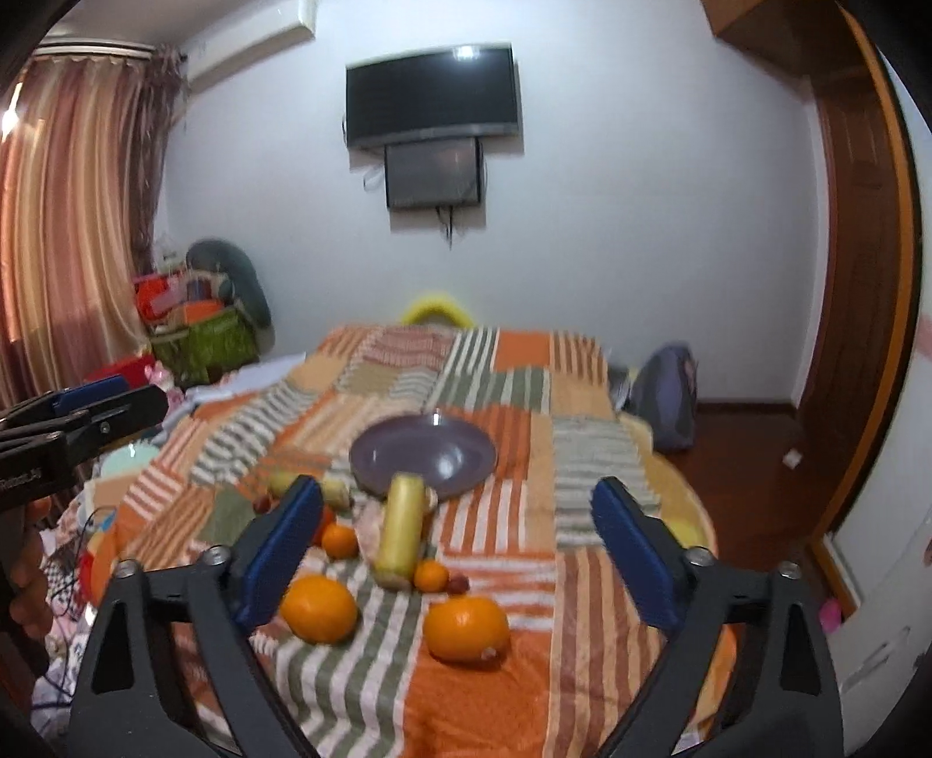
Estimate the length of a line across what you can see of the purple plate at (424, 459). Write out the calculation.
Physical size: about 19.4 cm
Edge pixels: (348, 451), (496, 459)
Size in the image = sqrt((496 - 348)^2 + (459 - 451)^2) = 148 px
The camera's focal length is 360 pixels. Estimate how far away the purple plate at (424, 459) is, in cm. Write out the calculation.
Distance from the camera = focal length * physical size / size in the image = 360 * 19.4 / 148 = 47.2 cm
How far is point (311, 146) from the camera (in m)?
1.314
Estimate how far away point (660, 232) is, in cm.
127.4
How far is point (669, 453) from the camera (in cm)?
133.8
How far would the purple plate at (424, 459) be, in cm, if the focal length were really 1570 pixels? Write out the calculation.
Distance from the camera = focal length * physical size / size in the image = 1570 * 19.4 / 148 = 205.8 cm
